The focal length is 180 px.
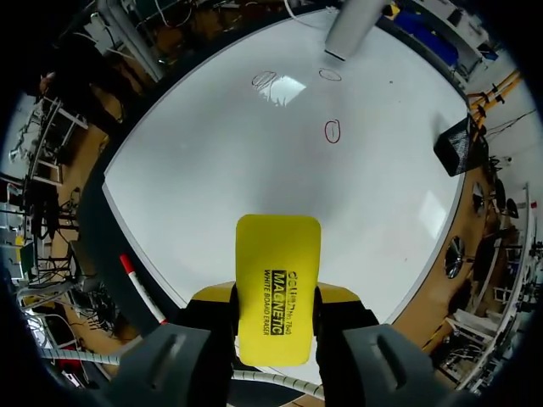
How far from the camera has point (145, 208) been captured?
0.233m

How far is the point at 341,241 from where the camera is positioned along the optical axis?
8.50 inches

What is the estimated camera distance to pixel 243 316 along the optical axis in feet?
0.297

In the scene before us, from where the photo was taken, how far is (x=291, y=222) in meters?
0.099

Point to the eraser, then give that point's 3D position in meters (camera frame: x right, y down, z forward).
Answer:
[277, 289], at (0.001, 0.046, 0.093)

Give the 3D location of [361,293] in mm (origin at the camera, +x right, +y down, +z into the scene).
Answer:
(119, 119, 206)

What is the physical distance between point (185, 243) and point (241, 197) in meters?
0.104

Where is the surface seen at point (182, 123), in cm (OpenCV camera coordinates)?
(-15.6, -14.1, 24.7)

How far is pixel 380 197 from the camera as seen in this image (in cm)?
22.0

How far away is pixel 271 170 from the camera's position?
0.230m

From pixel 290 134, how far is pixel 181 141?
0.170 metres

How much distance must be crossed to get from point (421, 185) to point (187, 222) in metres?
0.365

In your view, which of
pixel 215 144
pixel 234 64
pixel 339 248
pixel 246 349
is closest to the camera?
pixel 246 349

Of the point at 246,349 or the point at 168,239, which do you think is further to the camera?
the point at 168,239

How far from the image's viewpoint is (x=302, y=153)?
0.231 meters

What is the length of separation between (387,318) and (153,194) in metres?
0.417

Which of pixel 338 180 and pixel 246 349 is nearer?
pixel 246 349

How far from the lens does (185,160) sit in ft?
0.780
